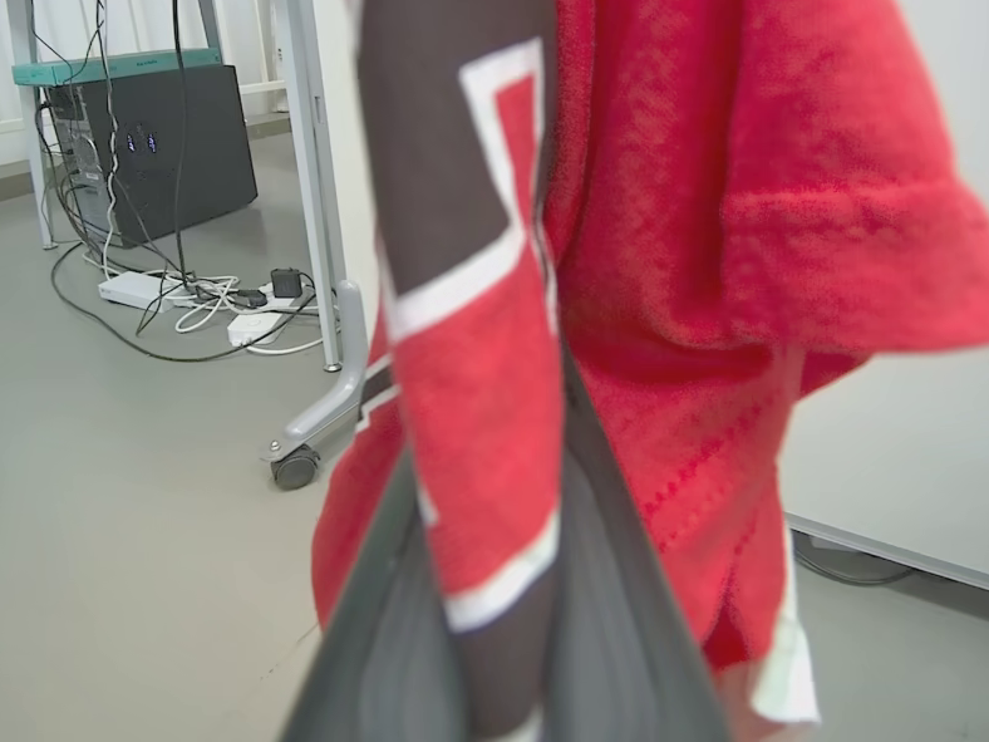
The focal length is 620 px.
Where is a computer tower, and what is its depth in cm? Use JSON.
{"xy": [213, 187], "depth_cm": 201.9}
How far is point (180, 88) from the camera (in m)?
1.732
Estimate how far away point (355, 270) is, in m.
0.900
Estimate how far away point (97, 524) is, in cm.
80.6
